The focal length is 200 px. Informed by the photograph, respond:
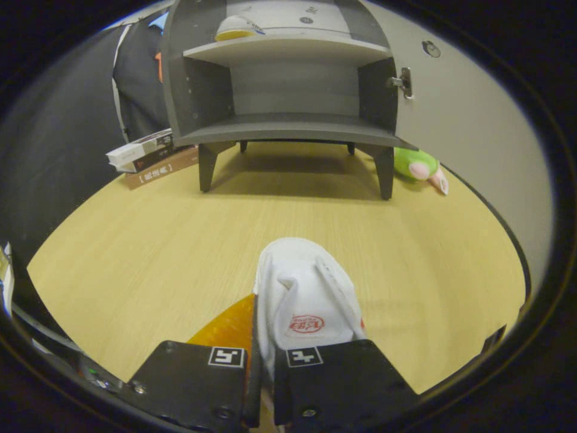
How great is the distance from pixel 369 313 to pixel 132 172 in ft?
1.848

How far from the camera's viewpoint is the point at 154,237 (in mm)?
244

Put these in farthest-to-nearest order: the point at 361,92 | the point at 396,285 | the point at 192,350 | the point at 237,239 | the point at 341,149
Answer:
the point at 341,149, the point at 361,92, the point at 237,239, the point at 396,285, the point at 192,350

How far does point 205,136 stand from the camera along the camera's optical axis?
0.249 m

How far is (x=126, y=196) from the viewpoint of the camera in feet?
1.165

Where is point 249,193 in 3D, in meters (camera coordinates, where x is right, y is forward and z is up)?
(-0.070, 0.351, 0.049)

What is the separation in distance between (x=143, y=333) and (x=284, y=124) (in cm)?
36.3

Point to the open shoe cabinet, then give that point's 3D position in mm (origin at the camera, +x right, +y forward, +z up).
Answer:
(287, 79), at (14, 382, 400)

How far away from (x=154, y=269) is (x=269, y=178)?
28.9cm

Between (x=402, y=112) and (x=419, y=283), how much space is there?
0.827 ft

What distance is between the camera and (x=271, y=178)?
40.0 centimetres

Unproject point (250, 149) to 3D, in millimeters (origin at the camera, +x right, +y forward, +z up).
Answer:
(-111, 564, 237)

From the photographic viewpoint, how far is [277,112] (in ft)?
1.426

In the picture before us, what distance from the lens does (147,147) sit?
1.208 ft

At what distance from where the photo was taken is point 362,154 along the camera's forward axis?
21.20 inches

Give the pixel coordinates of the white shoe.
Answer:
(302, 294)

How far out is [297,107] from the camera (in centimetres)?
43.5

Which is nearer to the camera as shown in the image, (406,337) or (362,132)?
(406,337)

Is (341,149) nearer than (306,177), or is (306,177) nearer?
(306,177)

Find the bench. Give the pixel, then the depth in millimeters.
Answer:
(161, 240), 240 millimeters
